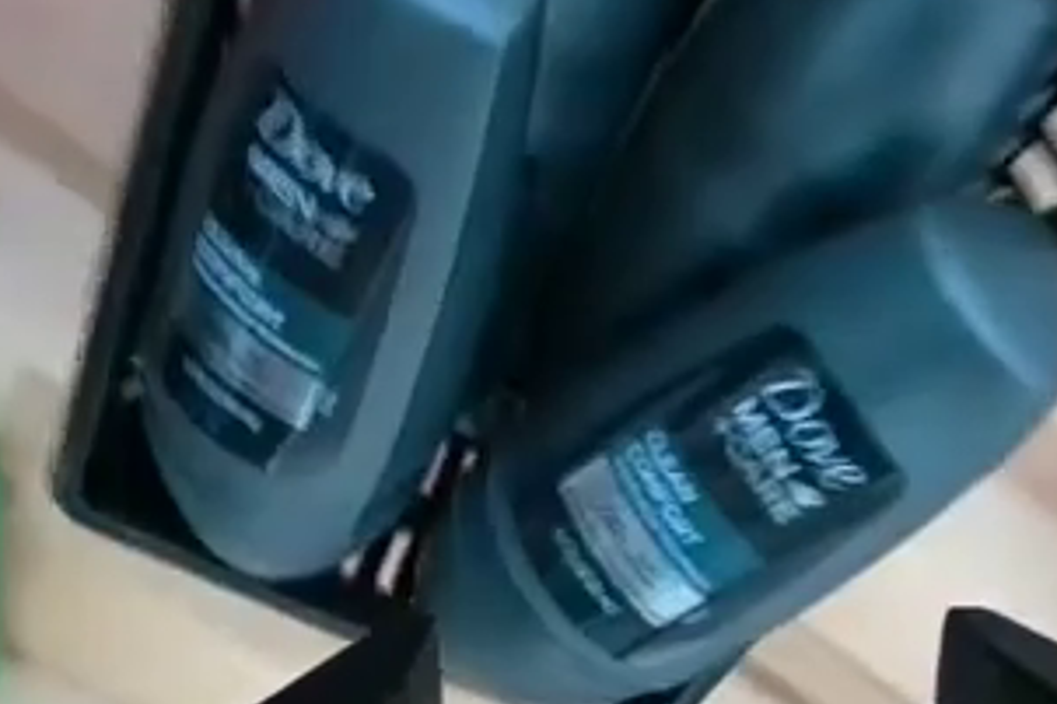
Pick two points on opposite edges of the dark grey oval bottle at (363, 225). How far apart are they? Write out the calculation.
Real size ≈ 4.0 cm
Opposite edges: (188, 183), (501, 258)
Apparent size = √((501 − 188)² + (258 − 183)²) = 322 px
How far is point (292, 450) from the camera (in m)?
0.15
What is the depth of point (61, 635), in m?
0.29
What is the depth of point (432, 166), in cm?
12.3
